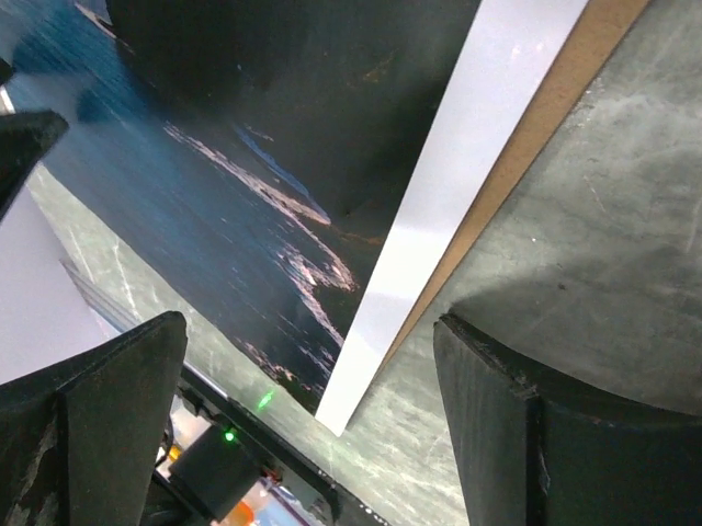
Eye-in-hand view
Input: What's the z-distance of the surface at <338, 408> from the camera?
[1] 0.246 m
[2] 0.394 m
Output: [1]
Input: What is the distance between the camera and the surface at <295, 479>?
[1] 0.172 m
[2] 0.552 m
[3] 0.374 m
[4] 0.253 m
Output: [3]
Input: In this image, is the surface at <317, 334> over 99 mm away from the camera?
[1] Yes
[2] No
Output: [1]
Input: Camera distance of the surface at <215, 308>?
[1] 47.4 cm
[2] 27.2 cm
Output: [2]
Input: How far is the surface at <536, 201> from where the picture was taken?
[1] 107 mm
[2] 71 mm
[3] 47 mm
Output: [1]
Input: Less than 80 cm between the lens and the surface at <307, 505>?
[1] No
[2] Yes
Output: [2]
